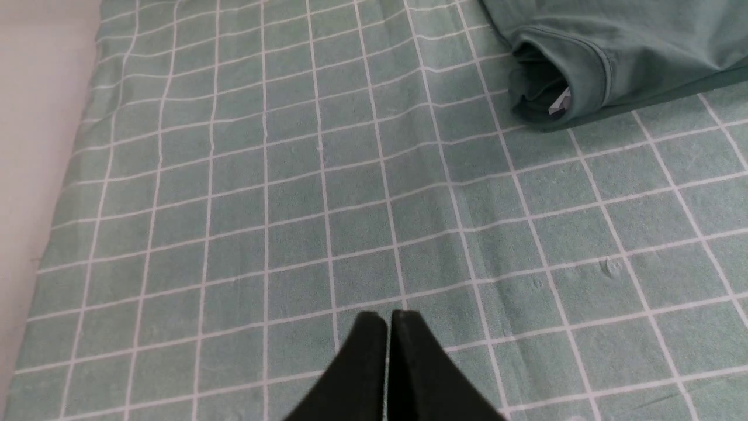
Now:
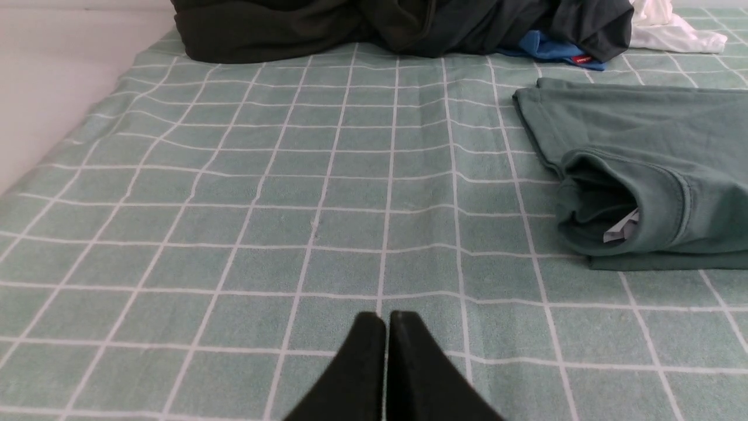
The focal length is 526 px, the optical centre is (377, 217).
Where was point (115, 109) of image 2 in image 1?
[111, 76]
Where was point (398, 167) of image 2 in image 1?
[373, 73]
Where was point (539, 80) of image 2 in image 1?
out of view
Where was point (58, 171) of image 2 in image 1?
[95, 153]
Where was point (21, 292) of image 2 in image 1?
[123, 263]
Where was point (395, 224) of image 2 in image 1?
[384, 132]
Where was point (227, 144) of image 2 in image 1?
[220, 86]
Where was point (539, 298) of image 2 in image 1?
[507, 169]
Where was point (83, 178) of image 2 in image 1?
[118, 154]
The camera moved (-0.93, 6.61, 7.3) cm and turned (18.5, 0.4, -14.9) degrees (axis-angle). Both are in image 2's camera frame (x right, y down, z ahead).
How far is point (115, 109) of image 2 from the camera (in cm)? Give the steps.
Match in image 1: (111, 76)
Lens distortion: small
With the camera's turn undone = (111, 76) rotated by (-18.5, -0.4, 14.9) degrees = (142, 187)
Parallax in y = 187 - 109 = 78 px
Pixels from centre = 187 - 217 = -30 px
Depth = (focal length * move down - pixels from centre * move ahead) / parallax = (526 * 6.61 - (-30) * 7.3) / 78 = (3476.86 - (-219)) / 78 = 3695.86 / 78 = 47.4 cm
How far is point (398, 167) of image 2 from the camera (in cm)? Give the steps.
Match in image 1: (373, 73)
Lens distortion: small
With the camera's turn undone = (373, 73) rotated by (-18.5, -0.4, 14.9) degrees = (384, 248)
Parallax in y = 248 - 167 = 81 px
Pixels from centre = 248 - 217 = 31 px
Depth = (focal length * move down - pixels from centre * move ahead) / parallax = (526 * 6.61 - 31 * 7.3) / 81 = (3476.86 - 226.3) / 81 = 3250.56 / 81 = 40.1 cm
